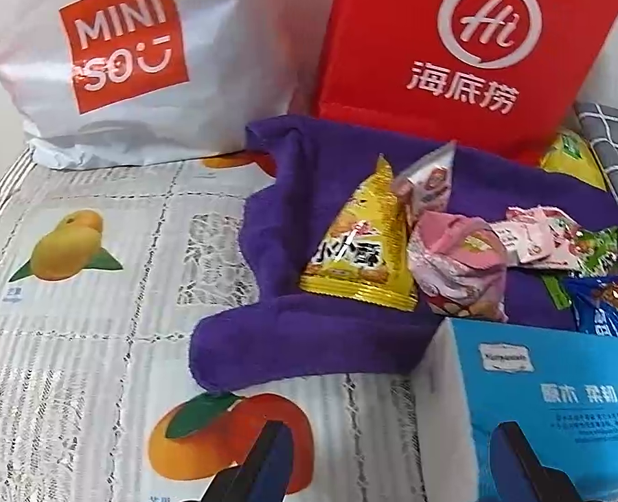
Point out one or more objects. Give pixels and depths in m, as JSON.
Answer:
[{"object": "red paper bag", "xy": [467, 4], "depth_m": 0.269}, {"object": "tissue pack", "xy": [570, 416], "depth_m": 0.149}, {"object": "towel", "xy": [288, 340], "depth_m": 0.198}, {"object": "yellow chip bag", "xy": [357, 251], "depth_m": 0.245}, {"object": "white Miniso bag", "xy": [123, 31], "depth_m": 0.249}]

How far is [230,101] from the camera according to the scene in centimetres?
30.6

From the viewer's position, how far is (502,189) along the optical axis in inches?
14.22

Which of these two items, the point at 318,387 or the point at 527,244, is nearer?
the point at 318,387

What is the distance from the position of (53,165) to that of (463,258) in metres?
0.336

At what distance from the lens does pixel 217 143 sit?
337 millimetres

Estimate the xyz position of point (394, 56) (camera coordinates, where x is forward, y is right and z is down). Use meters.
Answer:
(0.309, 0.061, -0.158)

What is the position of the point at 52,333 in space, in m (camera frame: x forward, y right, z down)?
(0.216, -0.156, 0.040)

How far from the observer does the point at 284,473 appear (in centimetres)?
10.2

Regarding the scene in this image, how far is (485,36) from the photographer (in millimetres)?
286

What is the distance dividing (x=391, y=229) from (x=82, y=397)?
19.7 centimetres

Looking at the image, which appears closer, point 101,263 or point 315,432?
point 315,432

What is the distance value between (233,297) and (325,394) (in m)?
0.080

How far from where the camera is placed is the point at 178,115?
30.0 cm

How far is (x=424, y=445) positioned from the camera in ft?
0.619

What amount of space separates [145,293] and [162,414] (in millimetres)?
79

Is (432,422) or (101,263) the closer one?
(432,422)

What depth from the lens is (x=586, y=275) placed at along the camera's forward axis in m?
0.271
